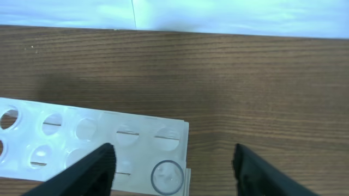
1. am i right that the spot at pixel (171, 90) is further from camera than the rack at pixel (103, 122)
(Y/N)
Y
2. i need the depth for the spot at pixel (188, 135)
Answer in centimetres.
22.7 cm
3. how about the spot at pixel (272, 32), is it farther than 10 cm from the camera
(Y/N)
Y
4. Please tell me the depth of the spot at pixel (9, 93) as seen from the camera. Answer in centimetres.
23.2 cm
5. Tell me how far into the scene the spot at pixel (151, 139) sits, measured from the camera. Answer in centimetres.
13.6 cm
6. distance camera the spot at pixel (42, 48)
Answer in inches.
10.2 in
